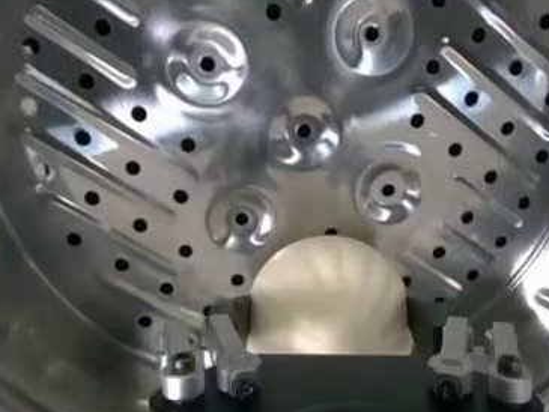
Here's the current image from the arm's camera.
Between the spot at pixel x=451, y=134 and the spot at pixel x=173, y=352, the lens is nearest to the spot at pixel x=173, y=352.
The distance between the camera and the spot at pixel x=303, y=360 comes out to 160 mm.
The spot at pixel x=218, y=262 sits 248 mm from the camera.
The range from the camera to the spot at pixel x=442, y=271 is 253 mm.
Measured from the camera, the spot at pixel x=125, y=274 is 248 mm away.
